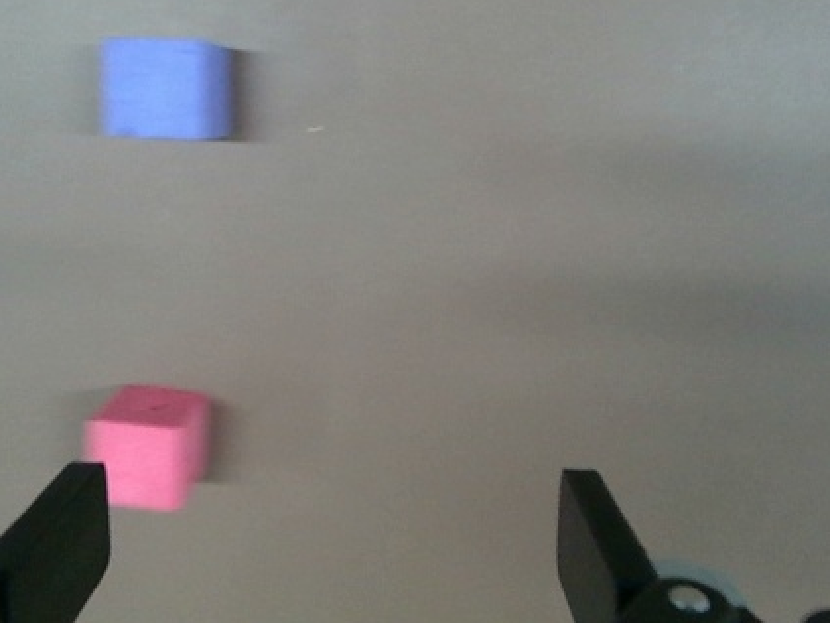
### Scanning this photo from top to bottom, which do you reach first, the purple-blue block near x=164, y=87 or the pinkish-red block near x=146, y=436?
The purple-blue block

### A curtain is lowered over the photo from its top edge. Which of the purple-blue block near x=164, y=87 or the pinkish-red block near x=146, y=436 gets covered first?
The purple-blue block

